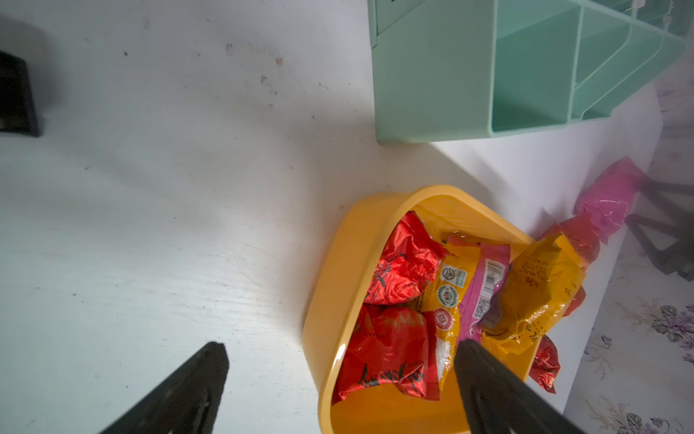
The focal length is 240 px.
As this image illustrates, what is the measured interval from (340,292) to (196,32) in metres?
0.149

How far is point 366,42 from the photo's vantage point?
0.558ft

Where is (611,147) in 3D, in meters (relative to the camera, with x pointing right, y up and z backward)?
(0.464, 0.108, -0.419)

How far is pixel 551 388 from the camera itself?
339mm

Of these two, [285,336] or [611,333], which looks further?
[611,333]

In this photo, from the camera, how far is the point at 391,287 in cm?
17.8

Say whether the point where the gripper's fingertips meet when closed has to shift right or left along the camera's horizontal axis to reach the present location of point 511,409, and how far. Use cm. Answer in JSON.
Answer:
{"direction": "right", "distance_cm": 4.6}

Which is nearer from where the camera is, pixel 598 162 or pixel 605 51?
pixel 605 51

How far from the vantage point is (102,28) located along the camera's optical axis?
0.109 meters

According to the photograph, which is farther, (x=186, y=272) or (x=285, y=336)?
(x=285, y=336)

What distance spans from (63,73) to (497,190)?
1.129 feet

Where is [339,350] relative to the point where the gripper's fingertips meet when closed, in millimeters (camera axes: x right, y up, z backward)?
(-2, -14, -28)

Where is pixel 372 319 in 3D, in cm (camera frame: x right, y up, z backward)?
(2.2, -7.2, -17.7)

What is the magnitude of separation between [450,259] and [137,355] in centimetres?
20.8

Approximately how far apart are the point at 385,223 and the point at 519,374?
232 mm

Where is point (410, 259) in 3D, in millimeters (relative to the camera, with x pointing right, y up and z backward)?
(46, -29, -164)

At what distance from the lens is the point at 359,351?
0.165 meters

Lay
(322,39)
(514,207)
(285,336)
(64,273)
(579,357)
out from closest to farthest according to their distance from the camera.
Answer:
(64,273), (322,39), (285,336), (514,207), (579,357)

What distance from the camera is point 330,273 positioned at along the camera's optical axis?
16.3cm

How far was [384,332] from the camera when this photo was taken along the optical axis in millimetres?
171

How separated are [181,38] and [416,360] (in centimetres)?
22.2

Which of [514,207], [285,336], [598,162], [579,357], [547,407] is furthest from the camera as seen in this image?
[579,357]

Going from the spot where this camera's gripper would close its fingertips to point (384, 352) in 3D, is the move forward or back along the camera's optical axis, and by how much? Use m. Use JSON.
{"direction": "forward", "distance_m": 0.067}

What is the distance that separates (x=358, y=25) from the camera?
0.543 feet

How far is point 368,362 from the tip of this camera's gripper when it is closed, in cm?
7.9

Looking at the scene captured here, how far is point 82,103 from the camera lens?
0.110 m
